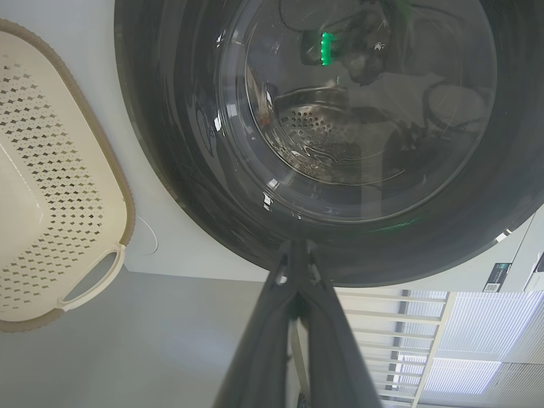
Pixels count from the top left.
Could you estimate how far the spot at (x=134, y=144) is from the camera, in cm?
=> 39.6 centimeters from the camera.
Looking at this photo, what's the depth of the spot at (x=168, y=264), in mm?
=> I'd say 537 millimeters.
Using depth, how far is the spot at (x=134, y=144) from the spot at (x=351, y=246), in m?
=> I'd say 0.325 meters.
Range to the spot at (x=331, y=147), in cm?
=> The camera is 34.5 centimeters from the spot at (x=331, y=147).
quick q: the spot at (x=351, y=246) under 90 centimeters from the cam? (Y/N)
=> Y.
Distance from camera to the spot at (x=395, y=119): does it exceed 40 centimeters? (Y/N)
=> N.
